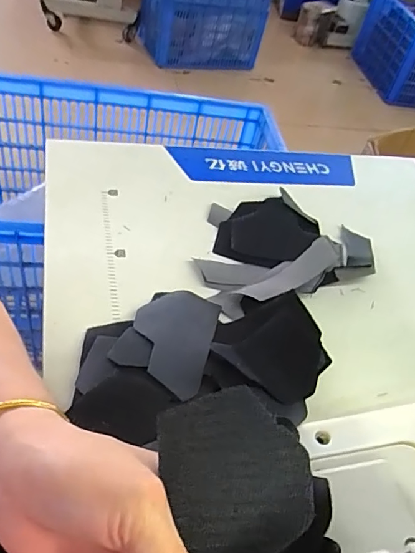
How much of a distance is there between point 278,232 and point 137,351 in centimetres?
22.6

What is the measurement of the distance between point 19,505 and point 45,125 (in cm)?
99.7

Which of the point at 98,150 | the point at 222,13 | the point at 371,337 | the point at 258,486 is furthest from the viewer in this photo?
the point at 222,13

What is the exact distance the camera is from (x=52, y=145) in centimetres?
60.7

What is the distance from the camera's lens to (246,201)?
57.9 cm

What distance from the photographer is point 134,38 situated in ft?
8.254

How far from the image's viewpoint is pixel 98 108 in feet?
3.447

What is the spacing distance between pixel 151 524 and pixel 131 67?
8.349 feet

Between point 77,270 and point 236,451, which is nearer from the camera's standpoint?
point 236,451

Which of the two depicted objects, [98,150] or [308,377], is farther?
[98,150]

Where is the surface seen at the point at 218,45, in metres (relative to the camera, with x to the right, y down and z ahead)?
(0.056, -1.166, 2.503)

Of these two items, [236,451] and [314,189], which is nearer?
[236,451]

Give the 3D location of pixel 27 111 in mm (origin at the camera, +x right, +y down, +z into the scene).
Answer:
(-380, -346, 1027)

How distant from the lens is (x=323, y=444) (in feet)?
1.209

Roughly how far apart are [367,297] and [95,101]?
76.9cm

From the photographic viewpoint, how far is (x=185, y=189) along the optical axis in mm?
581

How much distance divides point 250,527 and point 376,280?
385 mm

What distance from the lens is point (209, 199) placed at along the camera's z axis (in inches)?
22.59

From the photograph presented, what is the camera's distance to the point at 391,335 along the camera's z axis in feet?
1.561

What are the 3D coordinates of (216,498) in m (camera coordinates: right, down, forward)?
(0.004, 0.100, 0.205)

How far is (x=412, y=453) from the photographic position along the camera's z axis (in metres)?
0.366

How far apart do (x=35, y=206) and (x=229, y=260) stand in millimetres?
556

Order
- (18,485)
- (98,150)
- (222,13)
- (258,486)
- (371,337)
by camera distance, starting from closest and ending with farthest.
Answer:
(18,485) → (258,486) → (371,337) → (98,150) → (222,13)
